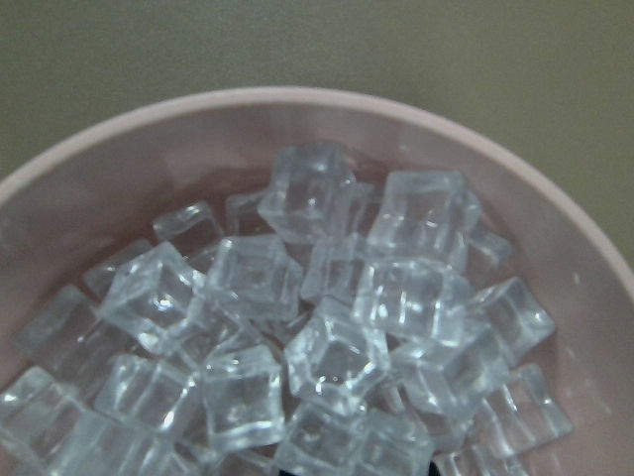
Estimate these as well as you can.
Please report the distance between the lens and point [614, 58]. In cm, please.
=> 20.6 centimeters.
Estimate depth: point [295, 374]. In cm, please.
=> 14.5 centimeters.
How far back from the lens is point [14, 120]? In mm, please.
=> 191 millimeters.
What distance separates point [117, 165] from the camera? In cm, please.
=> 11.1 centimeters.
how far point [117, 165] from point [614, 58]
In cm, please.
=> 21.6 centimeters.
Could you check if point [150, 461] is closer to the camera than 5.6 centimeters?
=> Nope.
